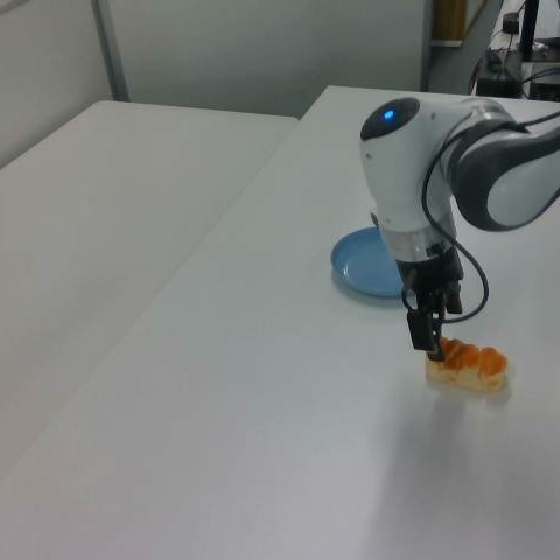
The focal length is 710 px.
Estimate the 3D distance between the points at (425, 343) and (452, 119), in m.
0.288
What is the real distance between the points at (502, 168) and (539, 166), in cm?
3.7
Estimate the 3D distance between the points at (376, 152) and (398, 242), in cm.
12.3
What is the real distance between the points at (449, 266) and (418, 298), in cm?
5.8
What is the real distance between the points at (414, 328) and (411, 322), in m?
0.009
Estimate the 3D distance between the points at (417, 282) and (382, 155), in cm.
19.0
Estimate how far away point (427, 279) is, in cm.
87.5
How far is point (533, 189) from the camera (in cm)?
70.4
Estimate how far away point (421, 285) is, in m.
0.884
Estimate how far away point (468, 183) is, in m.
0.718
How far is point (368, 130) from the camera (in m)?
0.778
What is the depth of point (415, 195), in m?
0.792
